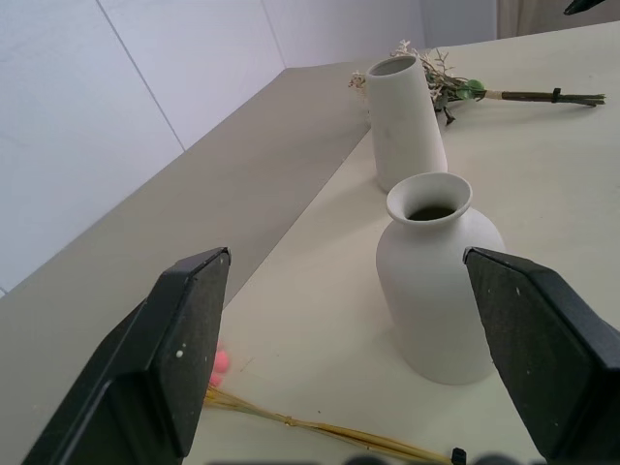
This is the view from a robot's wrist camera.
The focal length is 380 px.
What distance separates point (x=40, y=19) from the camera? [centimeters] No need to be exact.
The camera is separated from point (x=40, y=19) by 57 centimeters.
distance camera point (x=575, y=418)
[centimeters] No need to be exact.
Relative to the camera, point (x=575, y=418) sits at a depth of 6 centimeters.
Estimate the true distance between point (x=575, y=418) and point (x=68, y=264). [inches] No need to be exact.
The distance separating point (x=575, y=418) and point (x=68, y=264) is roughly 26 inches.
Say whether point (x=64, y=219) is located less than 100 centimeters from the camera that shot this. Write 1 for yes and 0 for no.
1
